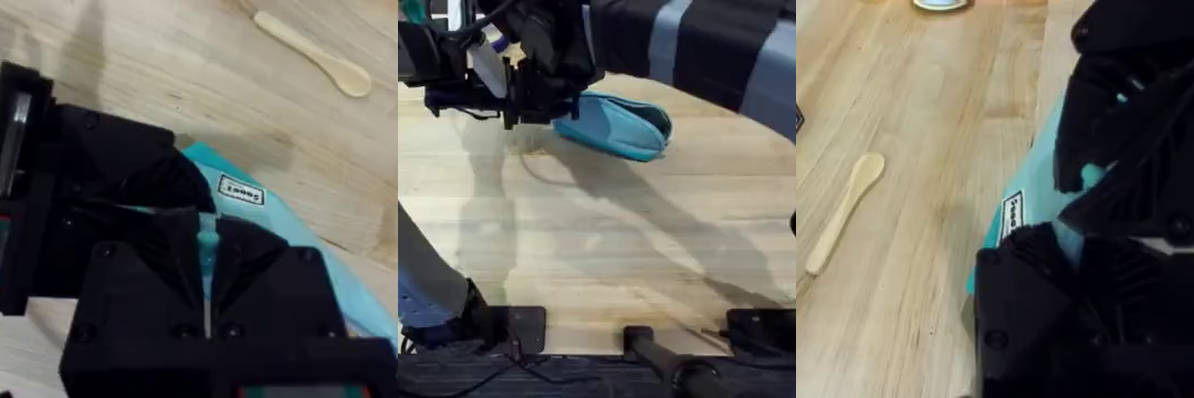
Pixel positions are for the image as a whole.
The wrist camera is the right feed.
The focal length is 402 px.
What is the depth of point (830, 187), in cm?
32.5
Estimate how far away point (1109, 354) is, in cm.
8.5
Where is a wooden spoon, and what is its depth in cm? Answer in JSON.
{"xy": [846, 210], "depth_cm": 30.6}
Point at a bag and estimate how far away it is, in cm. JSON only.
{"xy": [1034, 176], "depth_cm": 19.1}
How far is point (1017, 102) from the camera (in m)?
0.367
